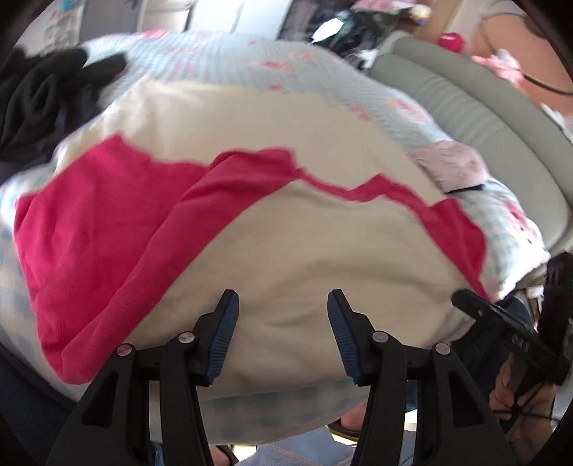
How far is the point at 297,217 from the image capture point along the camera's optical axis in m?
0.173

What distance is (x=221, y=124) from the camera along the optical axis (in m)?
0.252

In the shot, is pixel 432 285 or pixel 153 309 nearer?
pixel 153 309

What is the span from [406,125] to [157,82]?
0.686m

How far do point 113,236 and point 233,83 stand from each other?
0.459 meters

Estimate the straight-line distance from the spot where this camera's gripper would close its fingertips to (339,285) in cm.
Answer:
4.8

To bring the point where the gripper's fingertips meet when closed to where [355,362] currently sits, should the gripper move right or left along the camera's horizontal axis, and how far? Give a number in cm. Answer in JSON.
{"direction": "right", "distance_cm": 2.7}

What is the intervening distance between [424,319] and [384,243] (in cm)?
8.6

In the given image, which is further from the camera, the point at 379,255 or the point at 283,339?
the point at 379,255

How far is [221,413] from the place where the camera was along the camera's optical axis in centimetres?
10.1

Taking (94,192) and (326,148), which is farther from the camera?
(326,148)

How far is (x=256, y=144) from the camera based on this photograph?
24.3 centimetres

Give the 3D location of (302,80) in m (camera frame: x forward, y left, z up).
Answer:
(0.597, -0.069, 0.522)

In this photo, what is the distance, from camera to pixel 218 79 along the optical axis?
0.409 m

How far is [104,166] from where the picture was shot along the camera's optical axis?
0.397 ft

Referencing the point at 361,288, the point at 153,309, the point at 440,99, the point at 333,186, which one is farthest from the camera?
the point at 440,99

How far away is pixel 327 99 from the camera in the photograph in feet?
1.740

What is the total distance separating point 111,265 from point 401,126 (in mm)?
736

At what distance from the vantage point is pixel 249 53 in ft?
2.093

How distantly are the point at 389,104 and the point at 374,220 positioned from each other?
69.7 centimetres

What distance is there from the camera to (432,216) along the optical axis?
0.235m

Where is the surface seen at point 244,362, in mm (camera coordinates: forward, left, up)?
(106, 20, -69)

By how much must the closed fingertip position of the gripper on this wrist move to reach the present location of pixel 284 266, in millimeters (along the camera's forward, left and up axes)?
(16, -2, 16)

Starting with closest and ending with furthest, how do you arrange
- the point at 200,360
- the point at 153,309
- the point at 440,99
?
the point at 200,360 → the point at 153,309 → the point at 440,99

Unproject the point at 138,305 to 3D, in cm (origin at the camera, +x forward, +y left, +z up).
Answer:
(9.3, 7.4, -3.5)

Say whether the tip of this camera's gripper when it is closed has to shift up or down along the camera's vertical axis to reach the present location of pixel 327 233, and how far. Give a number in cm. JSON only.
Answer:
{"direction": "up", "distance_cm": 3.8}

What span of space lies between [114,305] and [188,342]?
53 millimetres
